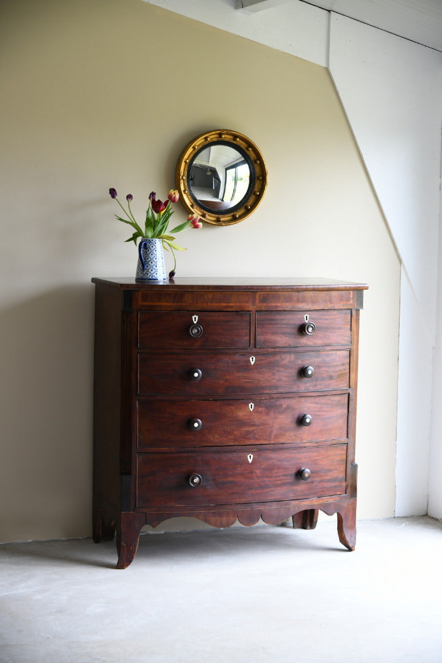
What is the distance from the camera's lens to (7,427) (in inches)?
124

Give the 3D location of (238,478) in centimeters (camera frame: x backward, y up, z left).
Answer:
(-296, -59, -7)

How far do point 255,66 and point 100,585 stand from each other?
7.69ft

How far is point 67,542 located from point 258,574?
867mm

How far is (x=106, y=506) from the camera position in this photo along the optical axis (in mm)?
3090

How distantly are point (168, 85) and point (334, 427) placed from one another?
1.66m

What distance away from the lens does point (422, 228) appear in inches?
147

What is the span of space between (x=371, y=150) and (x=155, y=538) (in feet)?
6.90

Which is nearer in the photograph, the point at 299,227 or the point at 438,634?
the point at 438,634

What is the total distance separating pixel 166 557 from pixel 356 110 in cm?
224

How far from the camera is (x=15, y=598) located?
8.66 ft

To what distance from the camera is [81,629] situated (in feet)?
7.91

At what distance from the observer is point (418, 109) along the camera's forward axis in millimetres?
3676

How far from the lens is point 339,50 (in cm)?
351

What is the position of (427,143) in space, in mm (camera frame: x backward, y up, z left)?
(-3707, 943, -1037)

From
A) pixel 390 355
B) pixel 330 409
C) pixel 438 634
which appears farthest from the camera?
pixel 390 355

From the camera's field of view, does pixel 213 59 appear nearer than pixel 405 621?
No

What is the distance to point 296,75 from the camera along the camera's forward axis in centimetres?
347

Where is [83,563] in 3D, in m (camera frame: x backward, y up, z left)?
(-2.98, -0.94, 0.56)

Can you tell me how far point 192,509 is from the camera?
2924mm

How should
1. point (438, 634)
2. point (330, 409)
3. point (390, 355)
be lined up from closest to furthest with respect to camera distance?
point (438, 634) < point (330, 409) < point (390, 355)

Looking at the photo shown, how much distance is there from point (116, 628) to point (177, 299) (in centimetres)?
118
